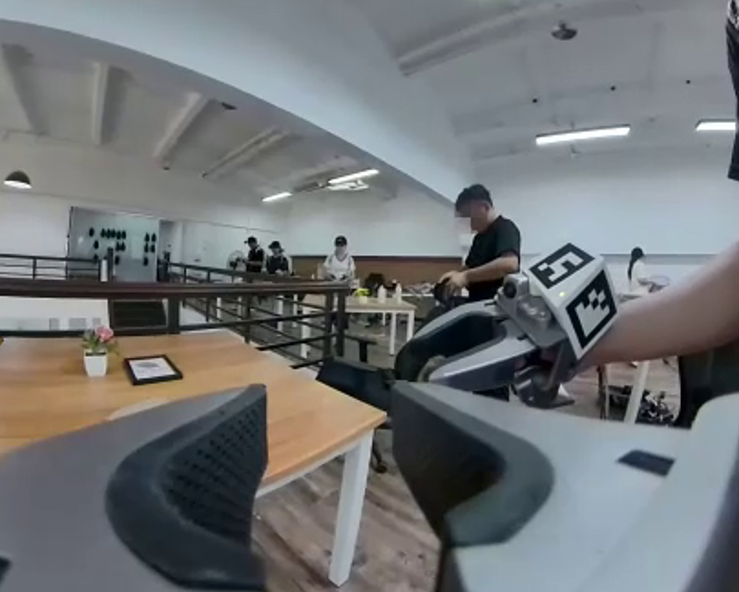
How far does the table at pixel (108, 401) lie from the point of view of this shot? Tell me briefly. Answer: The camera is 49.3 cm from the table at pixel (108, 401).
What's the z-distance of pixel (362, 474) from the camera? Tell me briefly. Answer: 74.5 cm or so.
How far is it from the table at pixel (108, 401) over to pixel (564, 256)? Tell me briefly. Answer: I get 90.8 cm.
I wonder if pixel (79, 196) is further away from the camera than pixel (564, 256). Answer: Yes
How big is the depth gap between pixel (260, 145) and pixel (249, 393)? Tell me briefly. Answer: Something like 413.7 cm.
Camera-to-pixel (312, 254) range? Tell me briefly. Answer: That's 623.9 cm.
Estimate how far from the lens pixel (296, 95) is. Tell me briefly. Answer: I'd estimate 153.2 cm.
